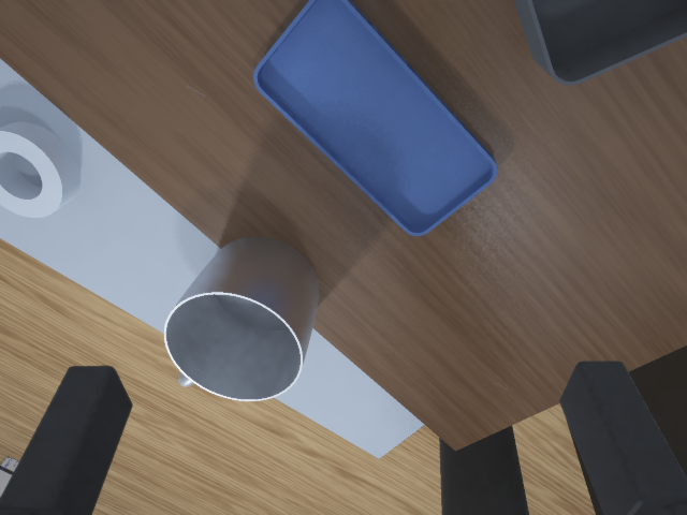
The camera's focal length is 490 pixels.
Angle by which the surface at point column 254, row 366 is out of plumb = 2 deg
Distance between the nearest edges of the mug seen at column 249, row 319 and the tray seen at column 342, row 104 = 2.6in
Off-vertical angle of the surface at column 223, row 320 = 4 deg
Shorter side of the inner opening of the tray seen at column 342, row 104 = 2.4in
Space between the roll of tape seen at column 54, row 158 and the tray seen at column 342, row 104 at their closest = 5.5in
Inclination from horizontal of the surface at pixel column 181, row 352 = 90 deg
